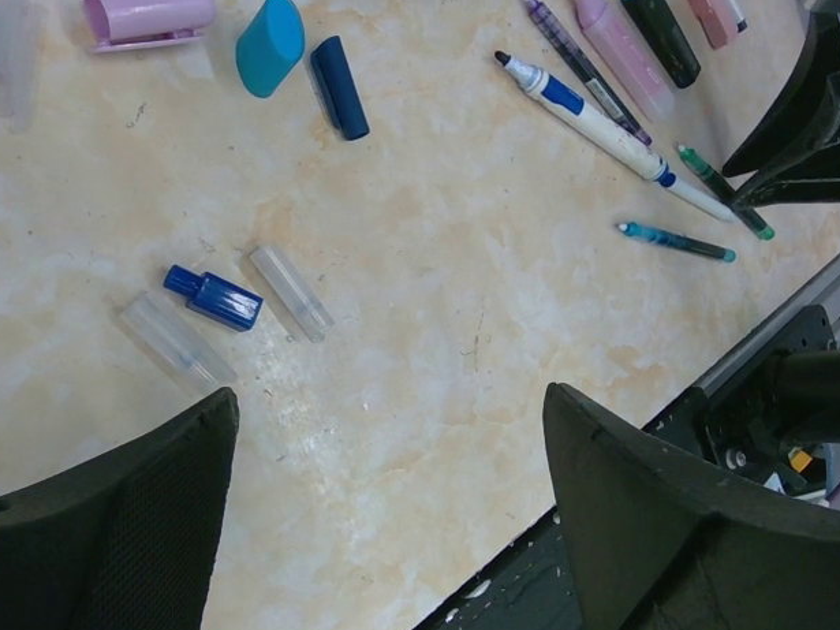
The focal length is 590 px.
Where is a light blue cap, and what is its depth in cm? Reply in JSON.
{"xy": [271, 43], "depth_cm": 20.8}
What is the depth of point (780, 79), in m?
0.49
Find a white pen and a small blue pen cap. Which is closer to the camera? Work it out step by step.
White pen: pixel (544, 89), depth ≈ 31.0 cm
Small blue pen cap: pixel (331, 66), depth ≈ 24.4 cm
Depths: 24.4 < 31.0
Closer to the camera: small blue pen cap
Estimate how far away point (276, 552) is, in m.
0.22
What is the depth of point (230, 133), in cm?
22.8
